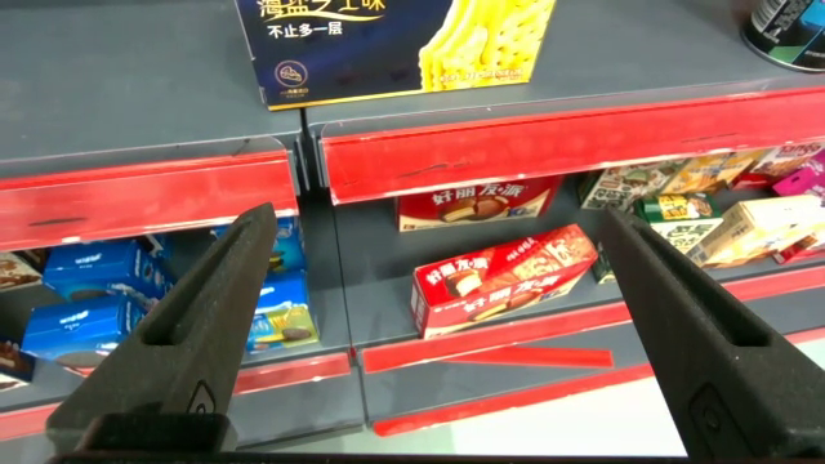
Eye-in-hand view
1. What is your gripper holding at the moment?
Nothing; it appears empty.
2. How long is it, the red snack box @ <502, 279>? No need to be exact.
about 10 inches
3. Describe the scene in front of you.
Dark grey store shelves with red front edges hold packaged goods in boxes of several colours. Blue packages sit at the left, red boxes near the middle, and a mix of colourful packages at the right, with a dark blue and yellow box on the shelf above. Two dark gripper fingers reach in from the bottom of the view, spread apart.
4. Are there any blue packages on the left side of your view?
Yes, there are.
